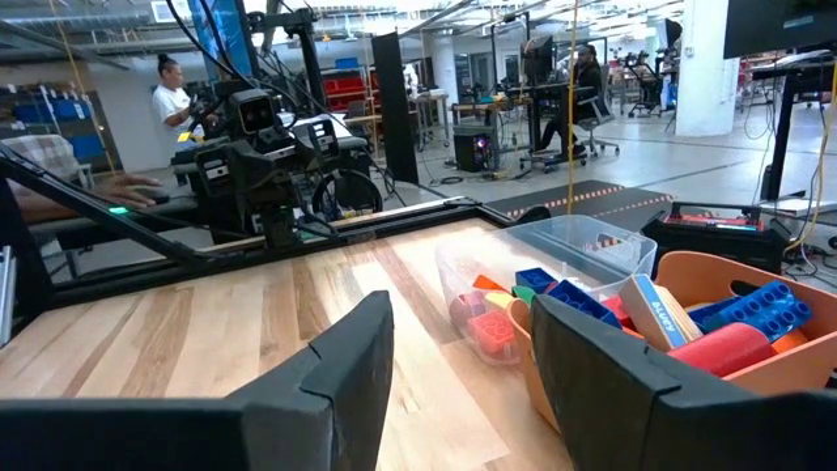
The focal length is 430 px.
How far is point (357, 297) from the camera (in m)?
0.536
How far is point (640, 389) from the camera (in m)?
0.060
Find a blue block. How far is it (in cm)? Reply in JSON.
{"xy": [768, 309], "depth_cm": 29.4}
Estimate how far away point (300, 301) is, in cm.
54.1
